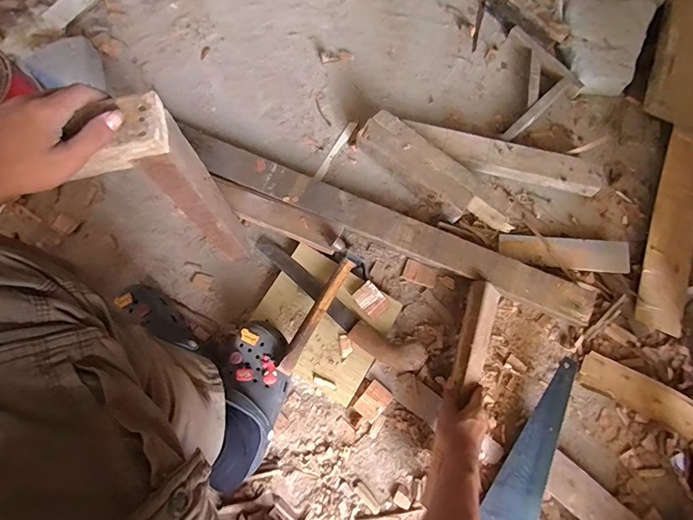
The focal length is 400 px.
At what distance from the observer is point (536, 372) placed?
735 millimetres

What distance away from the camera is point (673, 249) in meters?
0.772

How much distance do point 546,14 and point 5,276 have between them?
39.67 inches

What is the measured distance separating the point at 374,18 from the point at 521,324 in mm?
730

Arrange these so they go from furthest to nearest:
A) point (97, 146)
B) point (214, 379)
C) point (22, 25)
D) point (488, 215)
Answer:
point (22, 25)
point (488, 215)
point (214, 379)
point (97, 146)

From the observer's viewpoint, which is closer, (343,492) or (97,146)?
(97,146)

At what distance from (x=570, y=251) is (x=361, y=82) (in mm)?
538

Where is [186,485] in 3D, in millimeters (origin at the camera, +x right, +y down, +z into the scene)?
(-128, 181, 323)

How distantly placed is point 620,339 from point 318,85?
775mm

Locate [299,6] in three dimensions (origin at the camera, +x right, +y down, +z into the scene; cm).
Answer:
(-10.7, -57.2, 91.0)

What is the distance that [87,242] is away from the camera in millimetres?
758

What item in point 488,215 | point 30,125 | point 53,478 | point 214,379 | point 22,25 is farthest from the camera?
point 22,25

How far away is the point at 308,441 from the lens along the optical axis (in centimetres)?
69.2

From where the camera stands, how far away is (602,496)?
2.128 ft

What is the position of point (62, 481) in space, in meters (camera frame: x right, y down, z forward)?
(-0.185, 0.144, 0.262)

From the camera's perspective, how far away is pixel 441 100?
2.844ft

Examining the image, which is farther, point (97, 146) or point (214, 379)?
point (214, 379)

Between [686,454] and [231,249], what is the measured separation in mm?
859

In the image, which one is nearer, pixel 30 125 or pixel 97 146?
pixel 30 125

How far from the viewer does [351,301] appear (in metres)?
0.714

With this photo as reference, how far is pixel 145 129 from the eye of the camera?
1.293ft

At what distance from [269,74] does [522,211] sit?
59.7 cm

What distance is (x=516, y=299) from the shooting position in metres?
0.729
